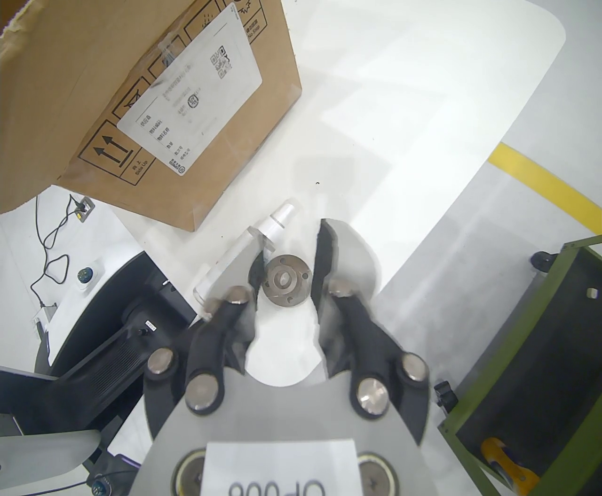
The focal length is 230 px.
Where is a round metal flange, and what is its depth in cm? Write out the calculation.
Position in the image: (287, 284)
Edges: (281, 306), (293, 255)
Size in pixels = sqrt((293 - 281)**2 + (306 - 255)**2) = 52 px
Actual size ~ 5.5 cm
Depth = focal length * actual size / size in pixels = 230 * 5.5 / 52 = 24.3 cm
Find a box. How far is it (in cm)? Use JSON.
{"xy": [76, 152], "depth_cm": 14.0}
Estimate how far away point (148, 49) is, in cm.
13.1
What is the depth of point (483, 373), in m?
0.600
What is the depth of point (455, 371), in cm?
68.1
